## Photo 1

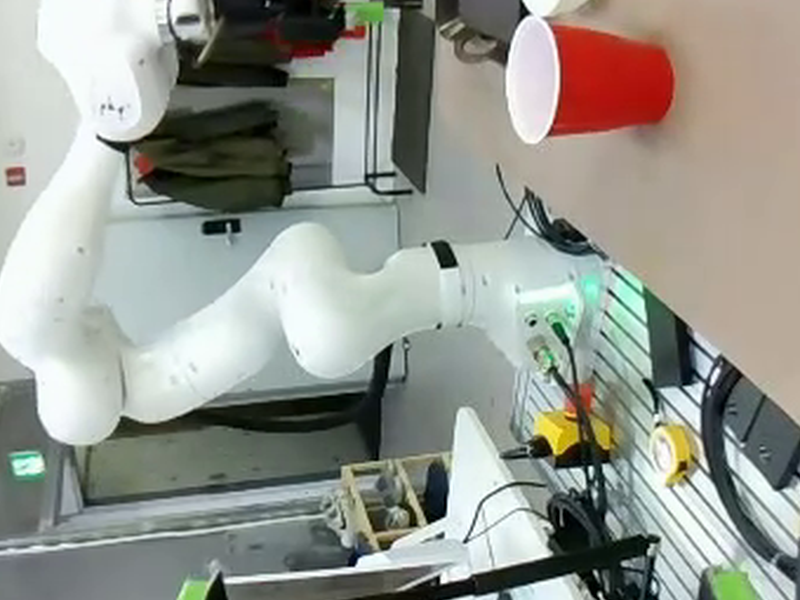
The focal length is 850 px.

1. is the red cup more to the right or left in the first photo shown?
right
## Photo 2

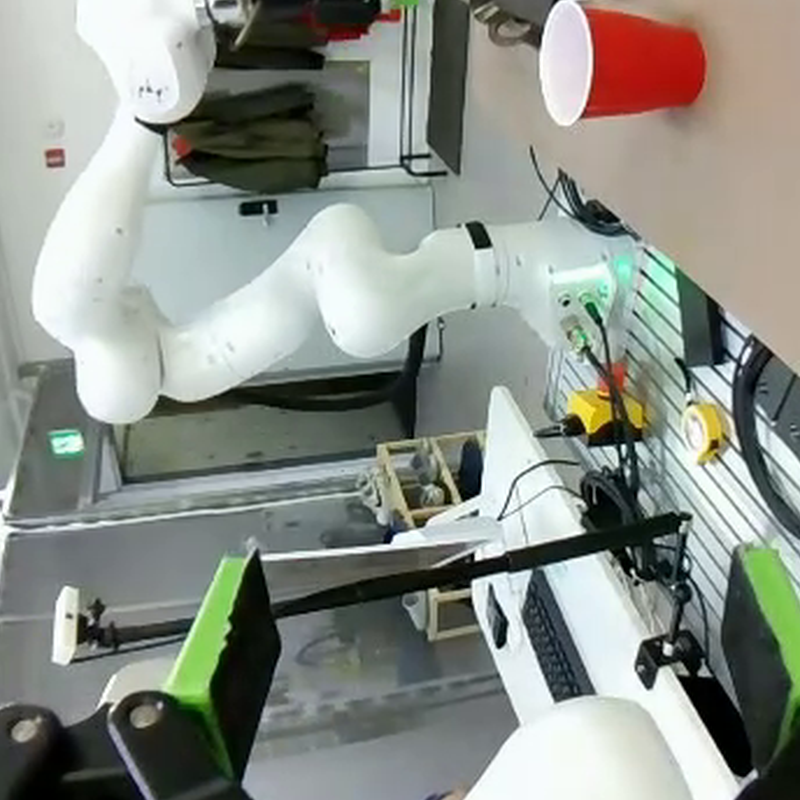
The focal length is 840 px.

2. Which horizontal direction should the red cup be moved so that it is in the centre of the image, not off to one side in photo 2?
left
